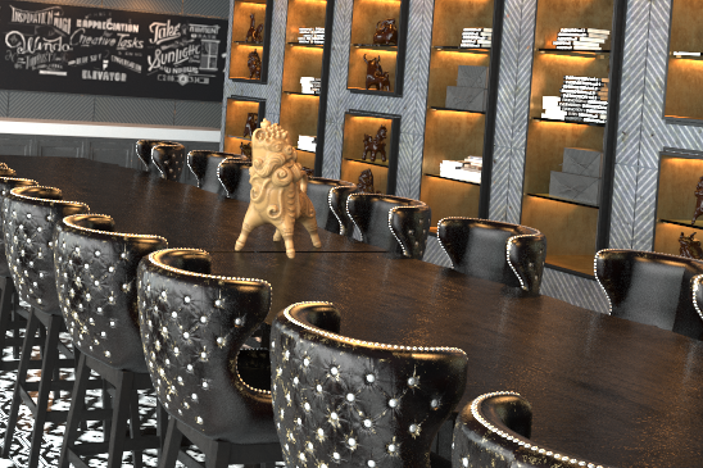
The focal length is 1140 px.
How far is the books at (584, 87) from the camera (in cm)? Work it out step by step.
Opposite edges: (562, 86), (608, 86)
Actual size ≈ 29.1 cm
Size in the image = 608 - 562 = 46 px
Depth = focal length * actual size / size in the image = 1140 * 29.1 / 46 = 721.2 cm
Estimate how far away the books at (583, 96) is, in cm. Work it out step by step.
Opposite edges: (561, 102), (607, 99)
Actual size ≈ 28.9 cm
Size in the image = sqrt((607 - 561)^2 + (102 - 99)^2) = 46 px
Depth = focal length * actual size / size in the image = 1140 * 28.9 / 46 = 716.2 cm
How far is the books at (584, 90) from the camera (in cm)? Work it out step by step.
Opposite edges: (560, 91), (608, 90)
Actual size ≈ 30.2 cm
Size in the image = sqrt((608 - 560)^2 + (91 - 90)^2) = 48 px
Depth = focal length * actual size / size in the image = 1140 * 30.2 / 48 = 717.2 cm
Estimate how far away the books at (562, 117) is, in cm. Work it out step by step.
Opposite edges: (540, 117), (581, 118)
Actual size ≈ 26.5 cm
Size in the image = sqrt((581 - 540)^2 + (118 - 117)^2) = 41 px
Depth = focal length * actual size / size in the image = 1140 * 26.5 / 41 = 736.8 cm
